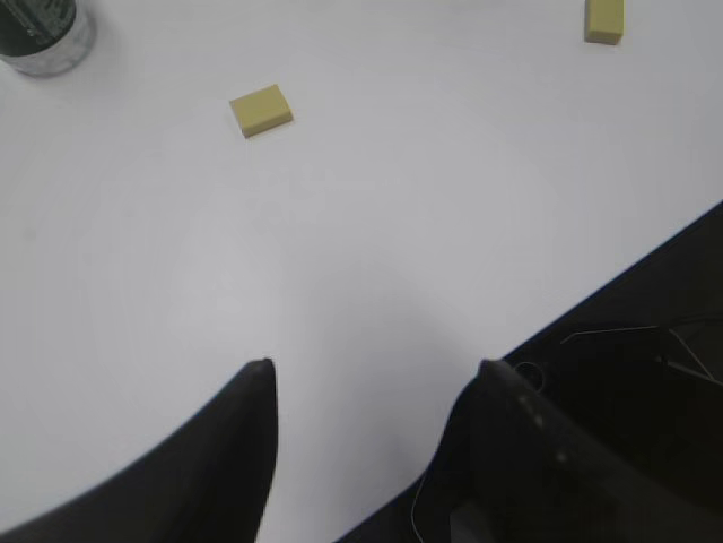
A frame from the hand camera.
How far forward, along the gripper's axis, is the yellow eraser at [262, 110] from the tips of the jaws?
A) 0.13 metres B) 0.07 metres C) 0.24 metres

C

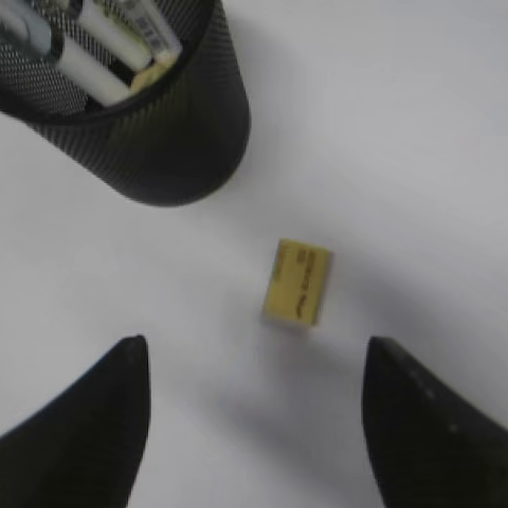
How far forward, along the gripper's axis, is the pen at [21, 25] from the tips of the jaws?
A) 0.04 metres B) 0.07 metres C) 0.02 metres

B

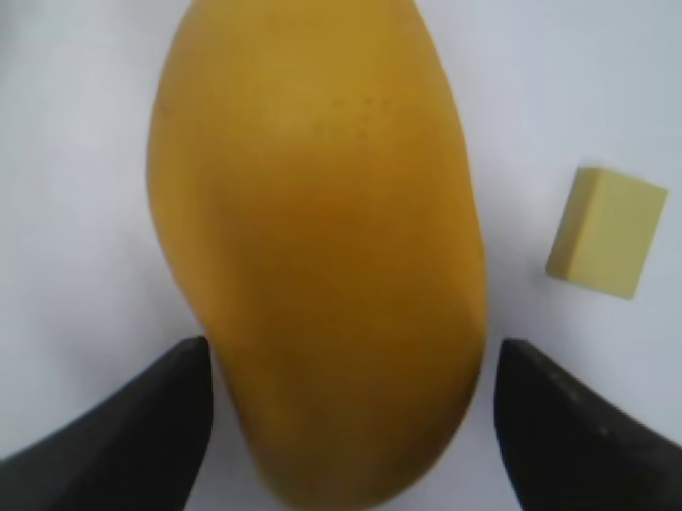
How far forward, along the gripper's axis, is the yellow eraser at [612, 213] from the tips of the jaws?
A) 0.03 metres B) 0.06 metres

A

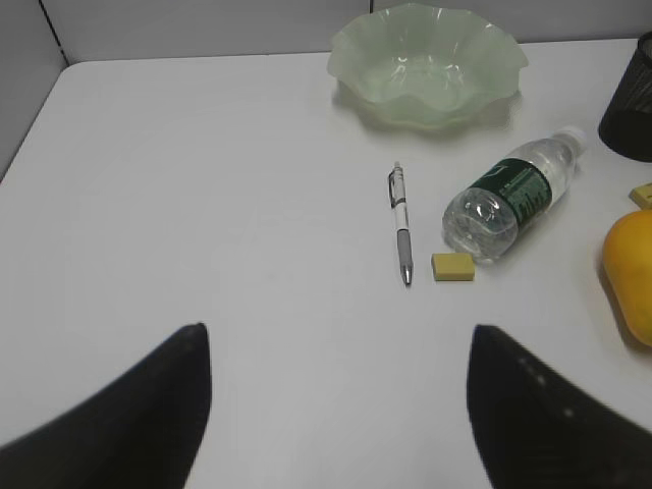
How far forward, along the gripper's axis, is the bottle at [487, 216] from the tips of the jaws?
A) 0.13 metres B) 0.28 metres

B

